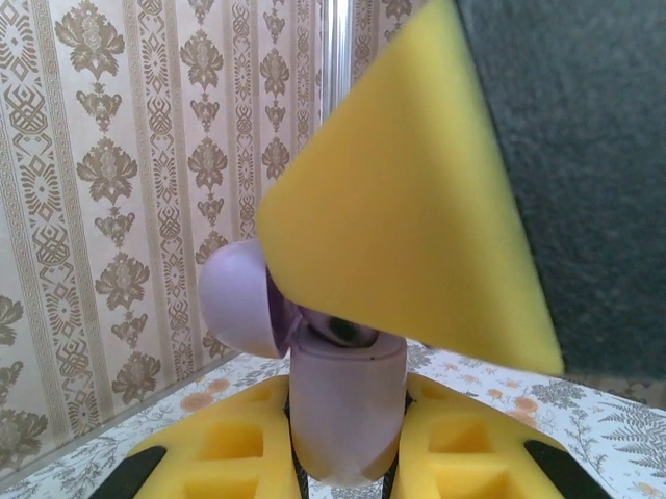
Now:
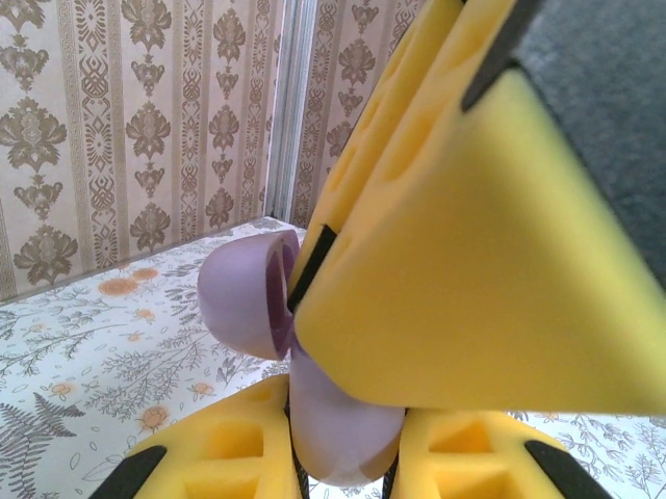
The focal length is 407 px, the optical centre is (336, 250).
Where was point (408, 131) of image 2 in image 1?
out of view
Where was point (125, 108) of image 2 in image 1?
[194, 240]
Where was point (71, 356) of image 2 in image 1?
hidden
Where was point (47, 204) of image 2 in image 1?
[136, 334]
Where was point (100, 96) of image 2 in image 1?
[174, 236]
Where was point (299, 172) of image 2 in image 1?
hidden
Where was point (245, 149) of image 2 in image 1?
hidden
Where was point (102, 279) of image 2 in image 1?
[183, 394]
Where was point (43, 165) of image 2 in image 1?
[132, 303]
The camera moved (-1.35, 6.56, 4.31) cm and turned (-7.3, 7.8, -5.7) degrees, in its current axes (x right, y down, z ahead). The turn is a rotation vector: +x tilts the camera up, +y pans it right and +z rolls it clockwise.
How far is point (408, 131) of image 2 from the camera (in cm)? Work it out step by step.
In image 1: out of view, so can't triangulate
Depth by eye: about 4.7 cm
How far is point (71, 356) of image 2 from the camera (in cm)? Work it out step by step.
In image 1: hidden, so can't triangulate
Depth by eye: about 35.7 cm
